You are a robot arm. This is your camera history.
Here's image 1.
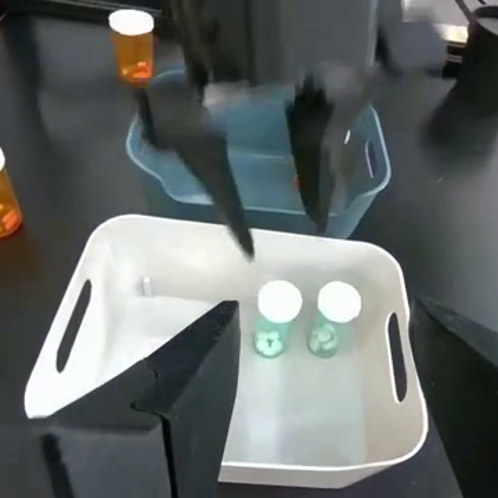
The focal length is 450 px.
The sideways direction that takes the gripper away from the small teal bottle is left.
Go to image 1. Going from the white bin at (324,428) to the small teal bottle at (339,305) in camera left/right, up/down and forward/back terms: 0.9 cm to the right, 8.1 cm up and 0.9 cm back.
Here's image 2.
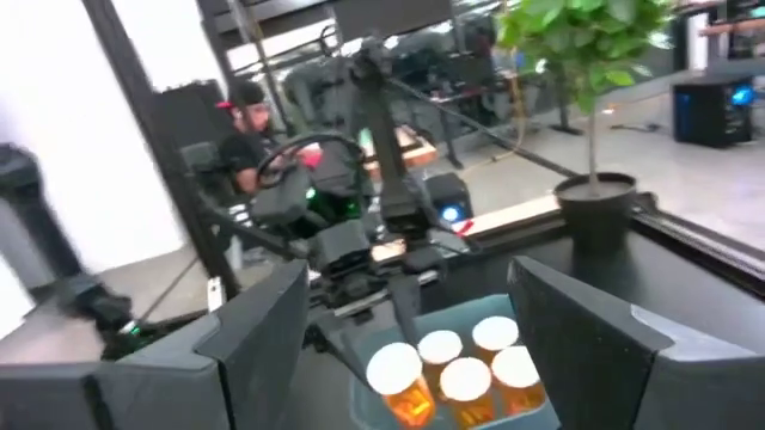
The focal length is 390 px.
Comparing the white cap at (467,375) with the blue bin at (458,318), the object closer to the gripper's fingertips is the white cap.
